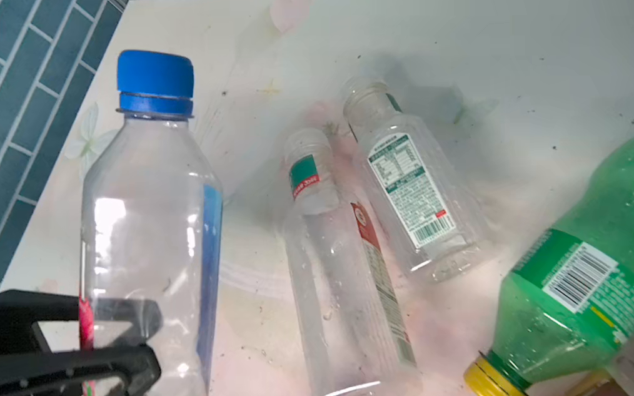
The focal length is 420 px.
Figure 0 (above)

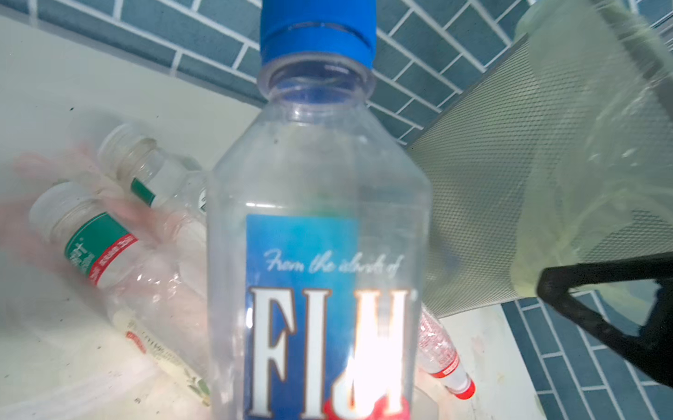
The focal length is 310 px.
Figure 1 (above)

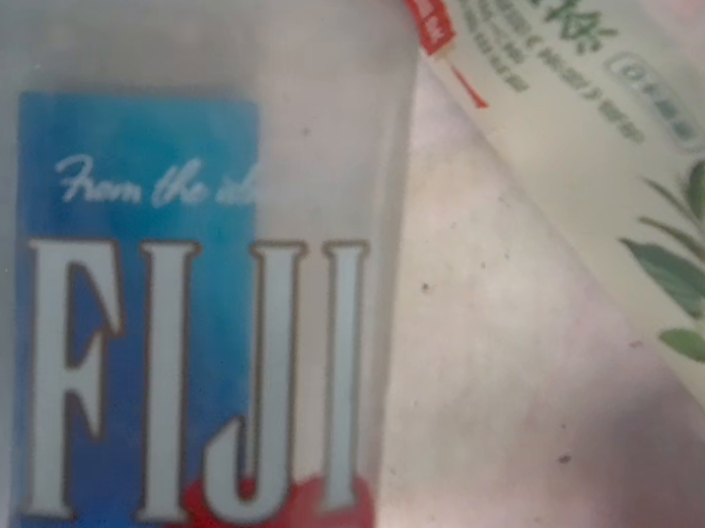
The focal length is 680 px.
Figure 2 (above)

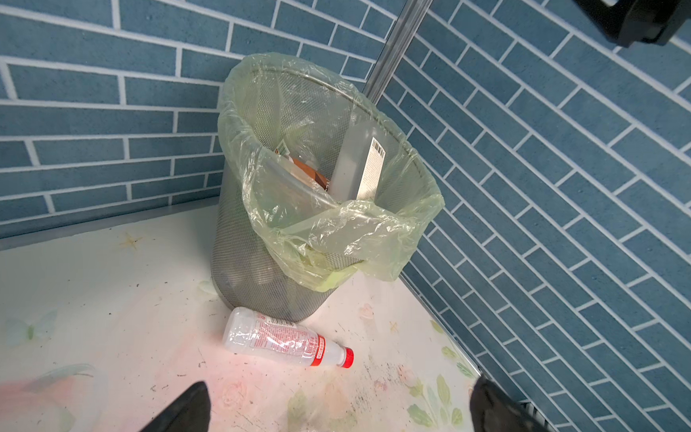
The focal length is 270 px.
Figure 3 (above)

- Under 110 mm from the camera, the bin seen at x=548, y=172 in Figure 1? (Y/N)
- N.
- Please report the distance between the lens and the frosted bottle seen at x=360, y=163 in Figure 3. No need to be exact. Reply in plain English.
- Relative to the camera, the frosted bottle seen at x=360, y=163 in Figure 3 sits at a depth of 360 mm.
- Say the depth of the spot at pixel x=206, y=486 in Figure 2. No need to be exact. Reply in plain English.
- From where the picture was taken, the spot at pixel x=206, y=486 in Figure 2 is about 62 mm away.
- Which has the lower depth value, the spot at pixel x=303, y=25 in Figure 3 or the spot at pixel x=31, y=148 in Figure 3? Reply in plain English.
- Between the spot at pixel x=31, y=148 in Figure 3 and the spot at pixel x=303, y=25 in Figure 3, the nearer to the camera turns out to be the spot at pixel x=31, y=148 in Figure 3.
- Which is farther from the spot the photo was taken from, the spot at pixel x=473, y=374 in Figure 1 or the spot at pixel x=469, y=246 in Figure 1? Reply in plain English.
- For the spot at pixel x=473, y=374 in Figure 1 versus the spot at pixel x=469, y=246 in Figure 1, the deeper object is the spot at pixel x=473, y=374 in Figure 1.
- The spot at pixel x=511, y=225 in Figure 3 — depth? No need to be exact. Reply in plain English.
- Along the camera's viewing axis, the spot at pixel x=511, y=225 in Figure 3 is 549 mm out.
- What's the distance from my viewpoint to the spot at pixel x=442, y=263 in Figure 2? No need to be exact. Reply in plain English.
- Along the camera's viewing axis, the spot at pixel x=442, y=263 in Figure 2 is 134 mm out.
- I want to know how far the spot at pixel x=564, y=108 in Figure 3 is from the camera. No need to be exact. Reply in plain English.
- Judging by eye, the spot at pixel x=564, y=108 in Figure 3 is 466 mm from the camera.
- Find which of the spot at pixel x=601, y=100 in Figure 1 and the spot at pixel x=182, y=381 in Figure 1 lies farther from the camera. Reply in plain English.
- Between the spot at pixel x=601, y=100 in Figure 1 and the spot at pixel x=182, y=381 in Figure 1, the greater distance from the camera belongs to the spot at pixel x=601, y=100 in Figure 1.
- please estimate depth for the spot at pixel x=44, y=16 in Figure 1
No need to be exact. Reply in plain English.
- From the lens, the spot at pixel x=44, y=16 in Figure 1 is about 297 mm away.
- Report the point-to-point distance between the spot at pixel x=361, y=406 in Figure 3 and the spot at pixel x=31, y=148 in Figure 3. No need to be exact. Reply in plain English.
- The spot at pixel x=361, y=406 in Figure 3 and the spot at pixel x=31, y=148 in Figure 3 are 543 mm apart.
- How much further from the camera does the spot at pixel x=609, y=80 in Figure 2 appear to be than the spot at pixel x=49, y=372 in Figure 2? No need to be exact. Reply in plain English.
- The distance from the camera to the spot at pixel x=609, y=80 in Figure 2 exceeds that to the spot at pixel x=49, y=372 in Figure 2 by 31 mm.
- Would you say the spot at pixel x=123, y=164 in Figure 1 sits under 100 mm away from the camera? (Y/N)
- N.
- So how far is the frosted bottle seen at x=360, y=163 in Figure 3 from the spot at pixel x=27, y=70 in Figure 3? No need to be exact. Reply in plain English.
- As the crow flies, the frosted bottle seen at x=360, y=163 in Figure 3 to the spot at pixel x=27, y=70 in Figure 3 is 351 mm.
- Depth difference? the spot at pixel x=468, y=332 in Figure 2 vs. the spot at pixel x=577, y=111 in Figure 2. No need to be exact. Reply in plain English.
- With the spot at pixel x=577, y=111 in Figure 2 set to zero depth, the spot at pixel x=468, y=332 in Figure 2 sits at 40 mm.
